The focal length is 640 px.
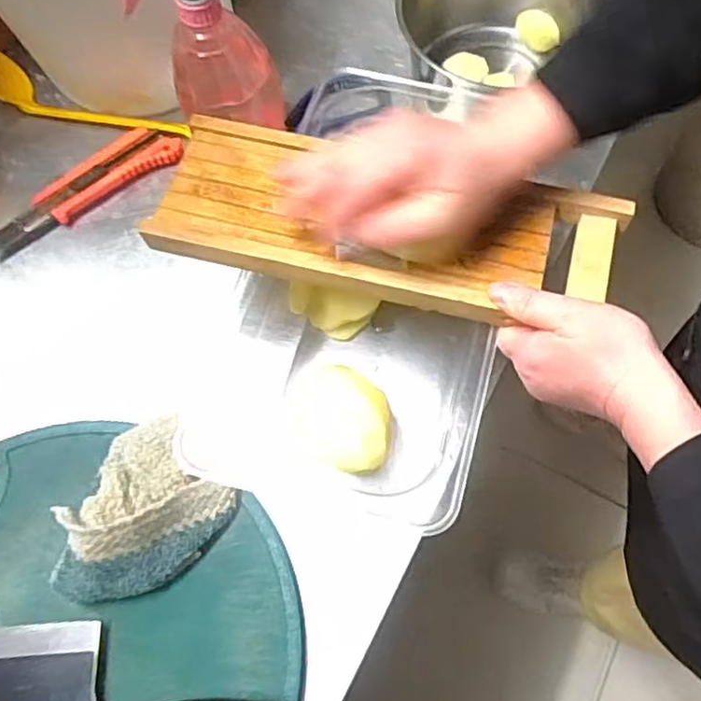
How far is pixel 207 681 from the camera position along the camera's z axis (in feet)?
1.435

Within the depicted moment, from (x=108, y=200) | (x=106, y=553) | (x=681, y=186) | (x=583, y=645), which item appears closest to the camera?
(x=106, y=553)

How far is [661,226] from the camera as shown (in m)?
1.341

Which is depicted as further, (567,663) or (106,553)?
(567,663)

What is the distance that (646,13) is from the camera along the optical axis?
1.080 feet

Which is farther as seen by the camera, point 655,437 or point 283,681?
point 283,681

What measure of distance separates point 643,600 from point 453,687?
0.653 meters

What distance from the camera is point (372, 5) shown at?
2.138 ft

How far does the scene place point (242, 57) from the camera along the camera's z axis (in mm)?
525

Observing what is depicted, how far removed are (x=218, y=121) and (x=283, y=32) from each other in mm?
228

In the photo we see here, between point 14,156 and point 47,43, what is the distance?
0.112 meters

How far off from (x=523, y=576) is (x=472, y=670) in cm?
19.1

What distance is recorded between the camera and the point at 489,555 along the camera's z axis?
1176mm

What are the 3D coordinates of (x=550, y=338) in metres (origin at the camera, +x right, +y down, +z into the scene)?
(0.116, -0.007, 0.360)

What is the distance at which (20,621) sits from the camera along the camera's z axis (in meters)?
0.455

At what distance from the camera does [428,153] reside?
0.348 meters

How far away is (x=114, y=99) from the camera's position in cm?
58.6

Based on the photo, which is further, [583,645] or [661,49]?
[583,645]

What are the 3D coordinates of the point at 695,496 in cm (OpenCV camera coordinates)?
(17.3, 7.3, 30.6)

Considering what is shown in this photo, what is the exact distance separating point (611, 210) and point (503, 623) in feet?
3.168

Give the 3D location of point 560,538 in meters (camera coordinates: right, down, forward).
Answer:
(0.395, 0.351, 1.171)

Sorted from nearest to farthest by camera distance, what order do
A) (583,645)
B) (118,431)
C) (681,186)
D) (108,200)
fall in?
(118,431)
(108,200)
(583,645)
(681,186)

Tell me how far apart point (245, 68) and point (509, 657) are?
3.531 feet
